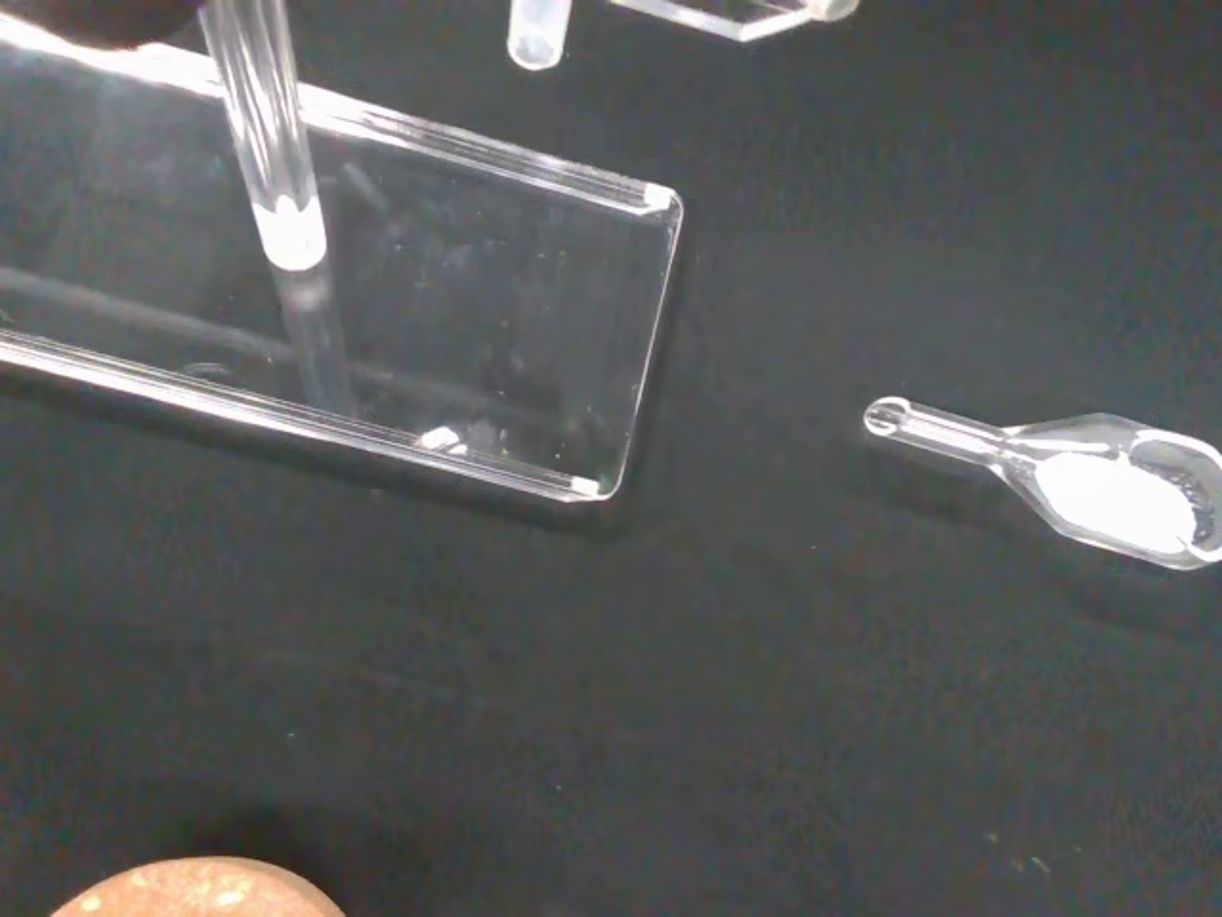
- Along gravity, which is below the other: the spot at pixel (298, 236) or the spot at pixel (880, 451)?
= spot at pixel (880, 451)
